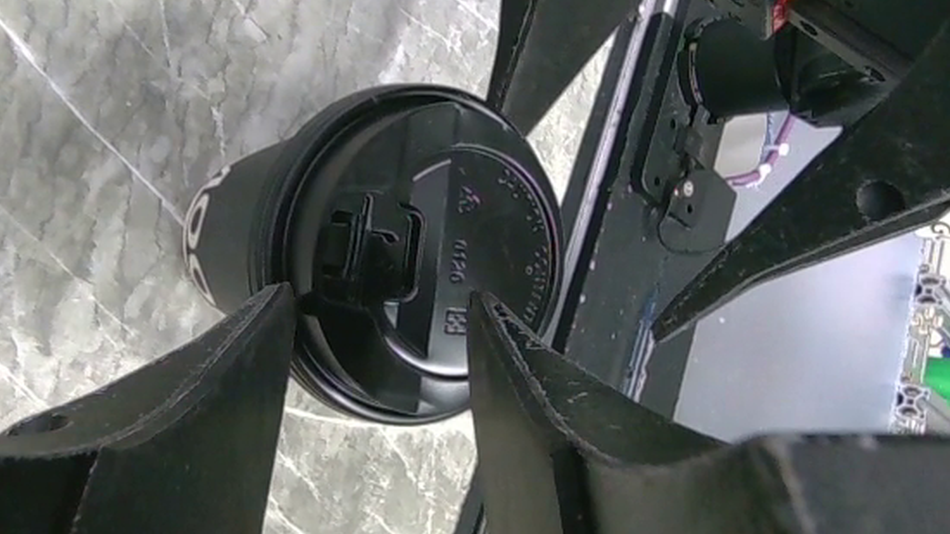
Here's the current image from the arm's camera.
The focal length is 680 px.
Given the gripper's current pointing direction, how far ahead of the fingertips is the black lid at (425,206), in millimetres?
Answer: roughly 28 millimetres
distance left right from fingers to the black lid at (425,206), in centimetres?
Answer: right by 1.1 centimetres
